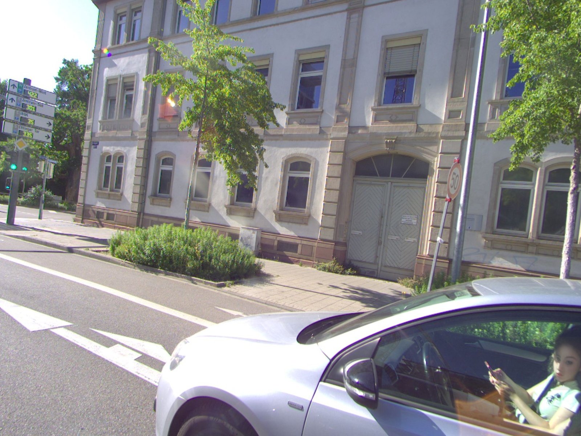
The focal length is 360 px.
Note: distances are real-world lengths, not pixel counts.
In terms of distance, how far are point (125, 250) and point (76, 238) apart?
4.66 m

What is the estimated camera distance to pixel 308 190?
12992 millimetres

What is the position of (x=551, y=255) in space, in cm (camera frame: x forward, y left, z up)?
(952, -679, -96)

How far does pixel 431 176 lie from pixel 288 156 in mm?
5144

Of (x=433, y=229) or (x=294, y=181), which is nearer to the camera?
(x=433, y=229)

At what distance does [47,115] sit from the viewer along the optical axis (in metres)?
15.9

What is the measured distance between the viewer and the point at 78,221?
1954 cm

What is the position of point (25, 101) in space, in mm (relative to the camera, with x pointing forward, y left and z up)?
(15229, 11406, 4798)

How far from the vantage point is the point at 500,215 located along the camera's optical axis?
10.3 metres

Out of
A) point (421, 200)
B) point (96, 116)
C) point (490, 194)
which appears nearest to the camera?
point (490, 194)

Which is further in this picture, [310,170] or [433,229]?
[310,170]

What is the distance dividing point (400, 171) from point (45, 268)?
33.6ft

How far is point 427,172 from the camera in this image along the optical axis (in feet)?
37.9

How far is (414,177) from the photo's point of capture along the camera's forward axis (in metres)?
11.8

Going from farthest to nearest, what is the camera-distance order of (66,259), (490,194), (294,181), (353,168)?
(294,181), (353,168), (490,194), (66,259)

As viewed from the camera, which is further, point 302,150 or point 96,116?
point 96,116

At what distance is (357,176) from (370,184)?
592 mm

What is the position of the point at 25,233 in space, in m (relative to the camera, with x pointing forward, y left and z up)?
(13.18, 9.98, -0.55)

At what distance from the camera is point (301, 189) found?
13.5 meters

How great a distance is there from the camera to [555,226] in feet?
31.8

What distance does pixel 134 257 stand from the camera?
933 cm

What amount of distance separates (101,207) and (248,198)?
9.31 meters

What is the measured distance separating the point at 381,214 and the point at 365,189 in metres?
1.02
